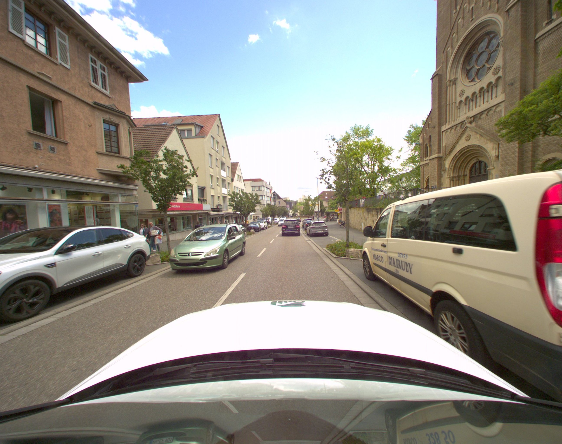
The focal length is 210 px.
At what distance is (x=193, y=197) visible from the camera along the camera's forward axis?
2307 cm

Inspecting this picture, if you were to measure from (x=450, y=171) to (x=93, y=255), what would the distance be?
2467 cm

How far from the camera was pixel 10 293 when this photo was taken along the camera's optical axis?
3489 millimetres

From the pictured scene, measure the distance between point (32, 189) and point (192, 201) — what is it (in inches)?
597

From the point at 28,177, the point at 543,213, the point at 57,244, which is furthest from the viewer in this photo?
the point at 28,177

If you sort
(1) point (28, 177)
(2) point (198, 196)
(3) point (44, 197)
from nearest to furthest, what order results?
(1) point (28, 177) < (3) point (44, 197) < (2) point (198, 196)

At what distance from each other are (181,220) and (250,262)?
15.8m

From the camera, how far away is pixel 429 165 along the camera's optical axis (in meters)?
22.9

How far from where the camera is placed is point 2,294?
3331 millimetres

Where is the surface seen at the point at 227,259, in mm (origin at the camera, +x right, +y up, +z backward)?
(-1994, -1336, -7291)

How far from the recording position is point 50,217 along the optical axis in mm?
8113

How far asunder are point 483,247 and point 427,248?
77 cm

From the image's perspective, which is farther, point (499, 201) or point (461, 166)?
point (461, 166)

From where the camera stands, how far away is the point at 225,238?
25.3 ft

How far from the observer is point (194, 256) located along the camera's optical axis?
6867mm

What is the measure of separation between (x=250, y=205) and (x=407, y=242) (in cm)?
2346

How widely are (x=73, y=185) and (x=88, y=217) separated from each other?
427cm

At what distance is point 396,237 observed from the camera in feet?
11.4

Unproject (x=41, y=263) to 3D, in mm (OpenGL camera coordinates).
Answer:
(-4510, -783, -3903)

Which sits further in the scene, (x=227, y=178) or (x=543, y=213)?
(x=227, y=178)

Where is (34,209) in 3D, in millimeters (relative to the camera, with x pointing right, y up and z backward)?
(-9418, 400, -7916)

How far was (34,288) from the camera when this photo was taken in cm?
397

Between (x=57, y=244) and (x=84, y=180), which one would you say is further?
(x=84, y=180)
